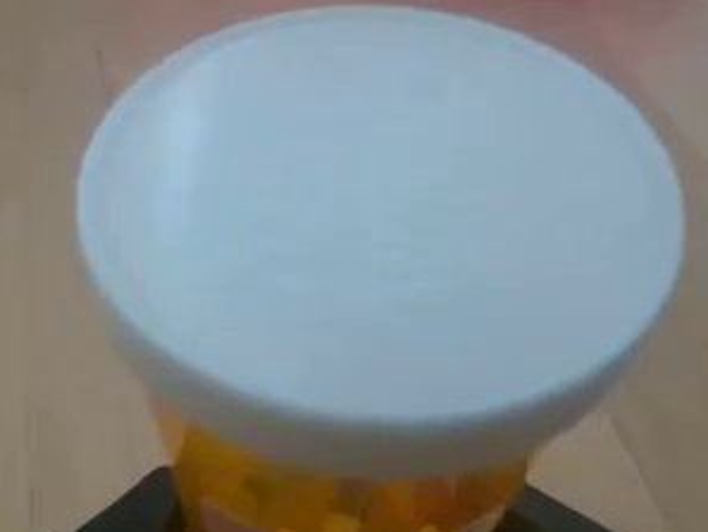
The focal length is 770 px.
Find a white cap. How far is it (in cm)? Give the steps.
Position in the image: (382, 192)
Opposite edges: (82, 242), (680, 242)
Span in the image = 680 − 82 = 598 px
True span ≈ 4.3 cm
Depth = focal length × true span / span in the image = 770 × 4.3 / 598 = 5.5 cm
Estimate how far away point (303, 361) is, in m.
0.05
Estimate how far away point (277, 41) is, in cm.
6.8
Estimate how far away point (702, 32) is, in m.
0.20
